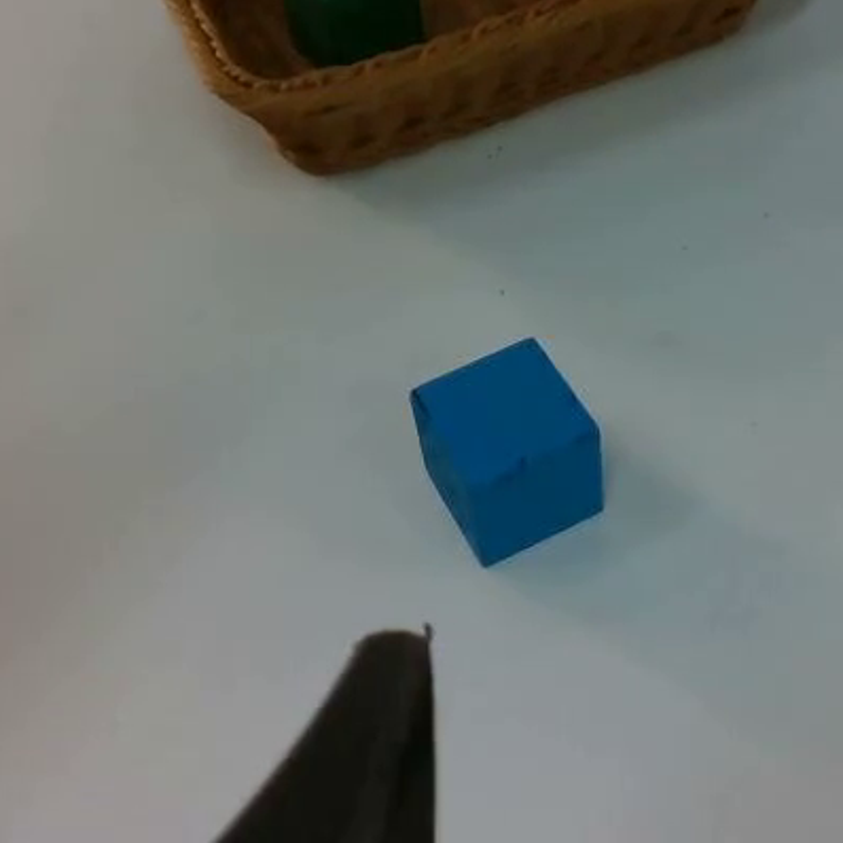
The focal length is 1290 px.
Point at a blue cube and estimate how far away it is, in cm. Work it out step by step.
Location: (509, 450)
Edge pixels: (471, 362), (554, 534)
Size in the image = √((554 − 471)² + (534 − 362)²) = 191 px
Physical size ≈ 6.7 cm
Distance = focal length × physical size / size in the image = 1290 × 6.7 / 191 = 45.3 cm
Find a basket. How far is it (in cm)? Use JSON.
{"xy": [447, 90], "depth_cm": 56.8}
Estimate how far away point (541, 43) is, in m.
0.56
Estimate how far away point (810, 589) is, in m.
0.43
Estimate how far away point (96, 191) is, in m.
0.60
